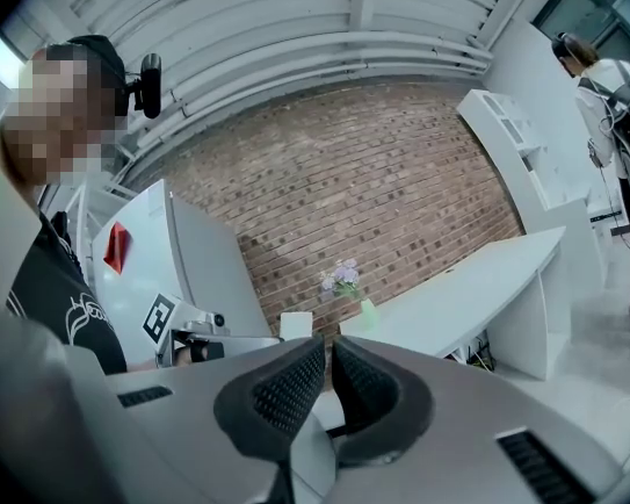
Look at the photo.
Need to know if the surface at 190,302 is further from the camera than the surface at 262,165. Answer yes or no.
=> no
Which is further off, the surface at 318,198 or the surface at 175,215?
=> The surface at 318,198 is further away.
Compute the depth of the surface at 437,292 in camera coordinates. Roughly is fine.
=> Depth: 76 centimeters.
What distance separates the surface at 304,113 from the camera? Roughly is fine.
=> Maybe 122 centimeters.
